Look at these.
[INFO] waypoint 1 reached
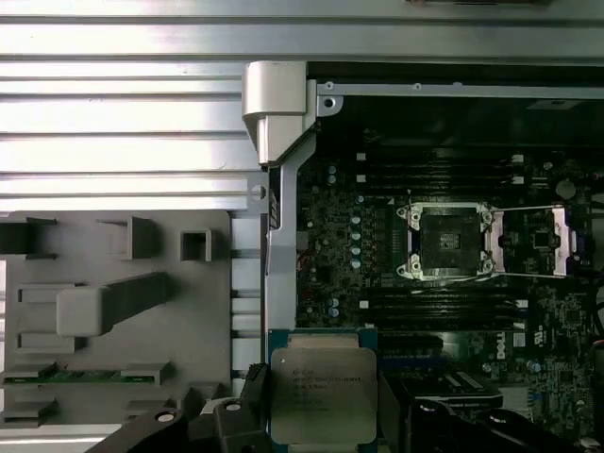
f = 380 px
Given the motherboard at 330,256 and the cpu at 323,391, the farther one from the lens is the motherboard.
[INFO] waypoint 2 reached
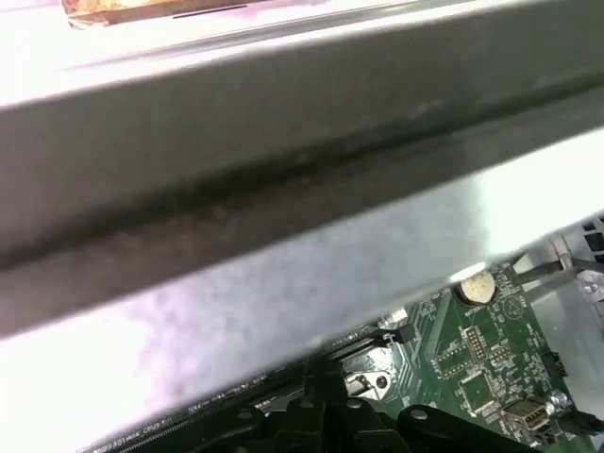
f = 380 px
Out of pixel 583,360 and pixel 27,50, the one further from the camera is pixel 583,360.
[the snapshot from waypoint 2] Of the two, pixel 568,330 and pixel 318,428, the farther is pixel 568,330.
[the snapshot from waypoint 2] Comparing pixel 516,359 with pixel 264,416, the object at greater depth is pixel 516,359.
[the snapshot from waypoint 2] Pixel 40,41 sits 19cm from the camera.
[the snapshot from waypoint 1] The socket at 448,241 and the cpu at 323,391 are 25cm apart.
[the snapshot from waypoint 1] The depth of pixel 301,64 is 21cm.
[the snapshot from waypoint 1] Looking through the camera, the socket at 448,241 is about 36cm away.
